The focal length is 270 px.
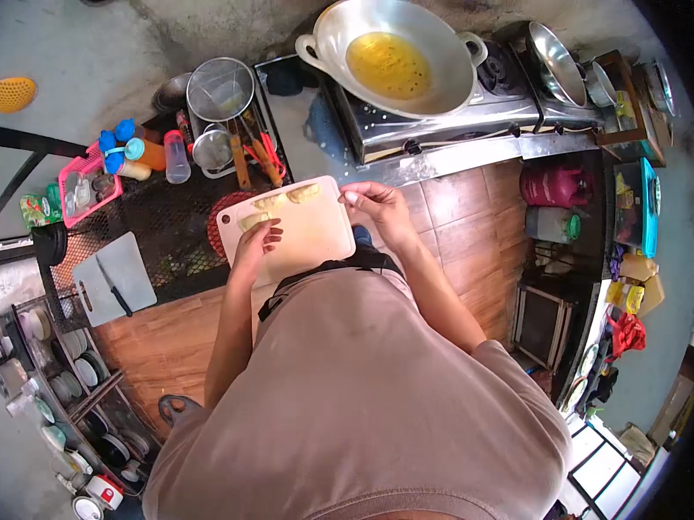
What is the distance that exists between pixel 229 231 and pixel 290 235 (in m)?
0.172

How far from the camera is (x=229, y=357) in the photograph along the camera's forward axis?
41.2 centimetres

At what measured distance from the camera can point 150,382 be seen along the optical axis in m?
1.367

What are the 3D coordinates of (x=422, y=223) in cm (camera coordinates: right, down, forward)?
(46.4, -22.0, 156.9)

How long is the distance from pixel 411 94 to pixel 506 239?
1445mm

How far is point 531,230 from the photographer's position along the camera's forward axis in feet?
4.958

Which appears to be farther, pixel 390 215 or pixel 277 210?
pixel 277 210

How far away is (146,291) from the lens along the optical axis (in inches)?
25.16

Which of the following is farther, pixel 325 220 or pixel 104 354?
pixel 104 354

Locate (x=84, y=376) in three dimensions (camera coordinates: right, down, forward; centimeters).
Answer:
(-172.3, 83.0, 98.6)

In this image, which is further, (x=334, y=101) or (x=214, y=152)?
(x=334, y=101)

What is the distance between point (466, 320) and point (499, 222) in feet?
4.892

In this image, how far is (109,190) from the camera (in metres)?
0.560

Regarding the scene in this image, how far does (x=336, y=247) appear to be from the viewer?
71.6 cm

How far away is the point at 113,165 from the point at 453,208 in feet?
5.313

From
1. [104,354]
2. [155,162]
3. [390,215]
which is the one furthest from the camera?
[104,354]

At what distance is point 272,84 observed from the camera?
617mm

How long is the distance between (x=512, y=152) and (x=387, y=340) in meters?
0.854

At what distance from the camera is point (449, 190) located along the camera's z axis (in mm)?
1483

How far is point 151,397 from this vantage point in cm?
137.5

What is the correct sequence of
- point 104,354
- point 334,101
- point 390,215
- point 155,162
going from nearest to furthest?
point 390,215 → point 155,162 → point 334,101 → point 104,354

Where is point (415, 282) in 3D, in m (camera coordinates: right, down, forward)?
(0.115, 0.038, 0.436)

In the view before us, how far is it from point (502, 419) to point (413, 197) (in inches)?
58.05
